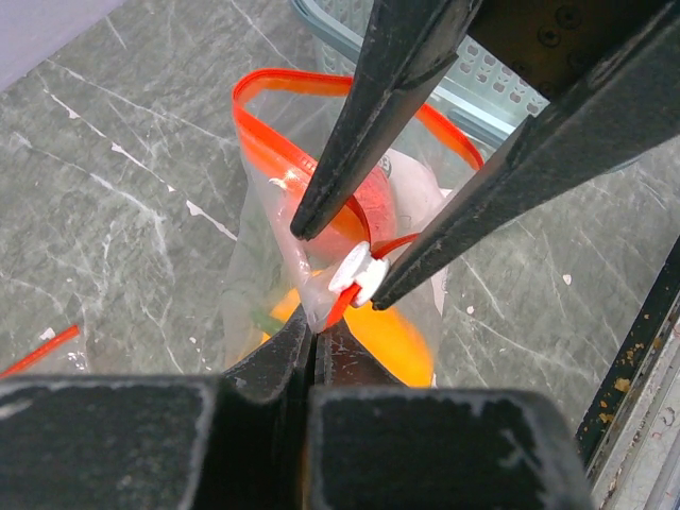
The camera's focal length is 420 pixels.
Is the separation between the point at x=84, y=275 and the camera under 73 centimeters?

yep

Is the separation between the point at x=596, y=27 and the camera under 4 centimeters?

nope

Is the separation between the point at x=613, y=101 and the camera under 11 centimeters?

yep

